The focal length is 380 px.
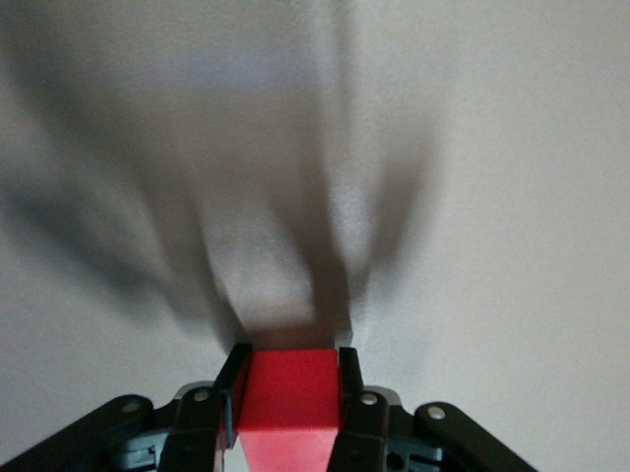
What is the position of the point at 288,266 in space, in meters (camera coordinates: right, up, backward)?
(-0.010, -0.010, -0.138)

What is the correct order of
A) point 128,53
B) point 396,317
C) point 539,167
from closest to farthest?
point 128,53
point 539,167
point 396,317

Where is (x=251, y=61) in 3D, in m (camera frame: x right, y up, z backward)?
(-0.018, 0.049, -0.104)

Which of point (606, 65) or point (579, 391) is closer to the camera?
point (606, 65)

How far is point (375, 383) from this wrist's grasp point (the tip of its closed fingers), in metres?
0.04

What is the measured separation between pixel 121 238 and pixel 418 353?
12.3cm

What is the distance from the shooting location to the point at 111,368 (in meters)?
0.16

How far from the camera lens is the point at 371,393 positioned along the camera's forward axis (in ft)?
0.39

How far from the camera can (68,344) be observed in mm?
152

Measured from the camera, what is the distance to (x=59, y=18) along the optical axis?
0.10 metres

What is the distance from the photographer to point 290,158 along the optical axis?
11.8cm

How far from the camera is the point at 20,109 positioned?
107 mm

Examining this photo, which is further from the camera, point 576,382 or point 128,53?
point 576,382

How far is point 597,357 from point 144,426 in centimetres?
18.0

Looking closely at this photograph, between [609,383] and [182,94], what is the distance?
21.5 centimetres

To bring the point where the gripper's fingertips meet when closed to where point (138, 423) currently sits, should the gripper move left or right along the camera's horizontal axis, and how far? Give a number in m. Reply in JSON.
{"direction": "left", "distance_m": 0.040}

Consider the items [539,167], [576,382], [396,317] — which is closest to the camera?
[539,167]

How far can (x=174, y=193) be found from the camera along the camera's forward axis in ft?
0.40

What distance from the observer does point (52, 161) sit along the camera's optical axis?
115 mm

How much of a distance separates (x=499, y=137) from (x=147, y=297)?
0.439ft

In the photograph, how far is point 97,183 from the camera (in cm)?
11.9

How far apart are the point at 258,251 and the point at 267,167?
0.03 m

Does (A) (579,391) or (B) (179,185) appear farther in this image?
(A) (579,391)

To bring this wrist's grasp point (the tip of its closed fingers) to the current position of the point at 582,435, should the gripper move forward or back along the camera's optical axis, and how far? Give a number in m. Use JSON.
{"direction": "forward", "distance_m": 0.033}

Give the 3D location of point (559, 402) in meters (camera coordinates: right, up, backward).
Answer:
(0.116, -0.078, -0.181)

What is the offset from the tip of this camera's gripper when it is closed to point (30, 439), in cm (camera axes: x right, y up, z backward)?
(-12.7, -3.3, -1.7)

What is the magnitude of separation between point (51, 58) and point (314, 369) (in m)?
0.12
